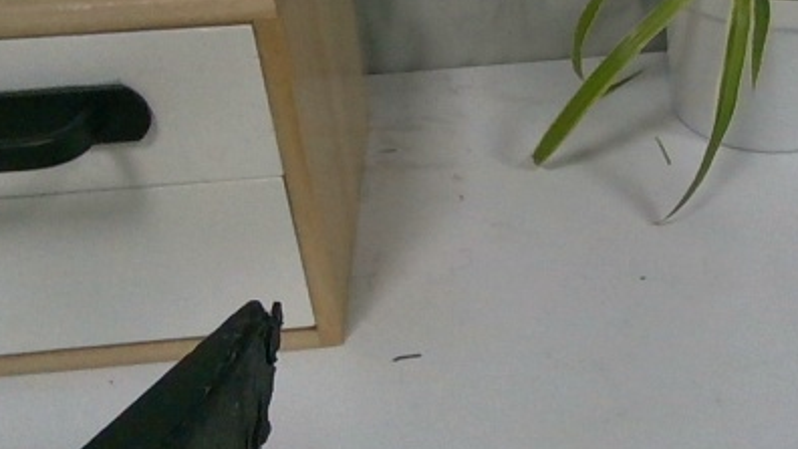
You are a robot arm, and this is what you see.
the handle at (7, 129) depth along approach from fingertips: 0.21 metres.
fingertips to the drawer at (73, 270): 0.39 metres.
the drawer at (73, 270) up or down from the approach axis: Down.
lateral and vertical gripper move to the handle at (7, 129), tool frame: 0.22 metres left / 0.10 metres down.
